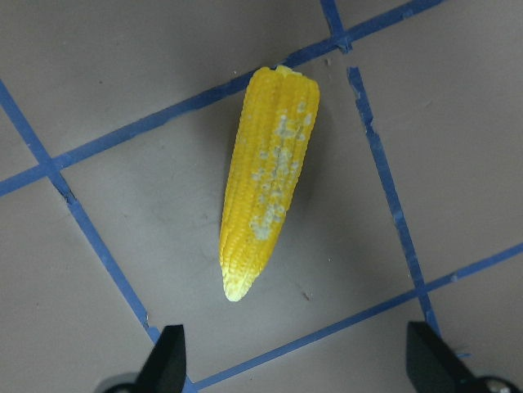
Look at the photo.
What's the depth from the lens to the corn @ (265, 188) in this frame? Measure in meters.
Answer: around 0.261 m
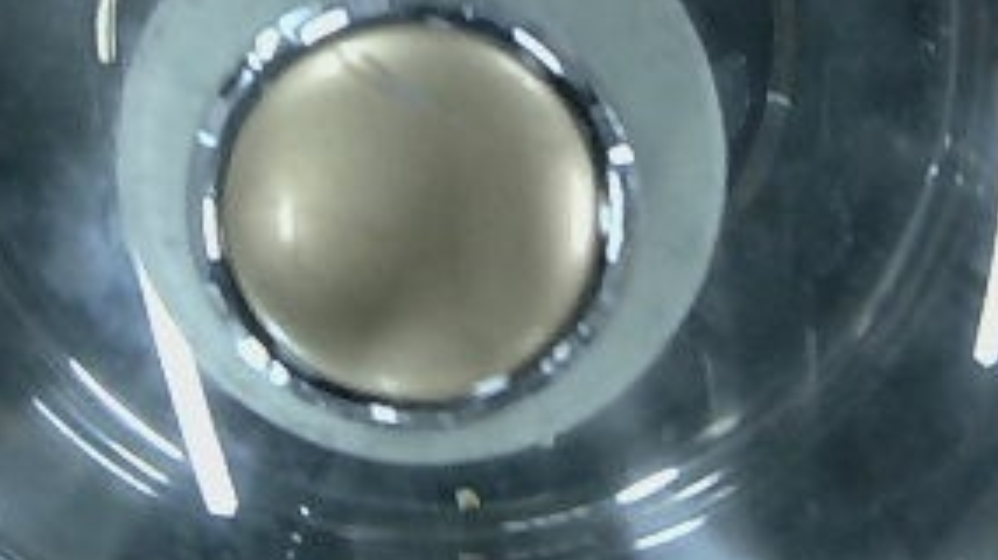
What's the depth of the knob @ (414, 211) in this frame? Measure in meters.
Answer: around 0.159 m
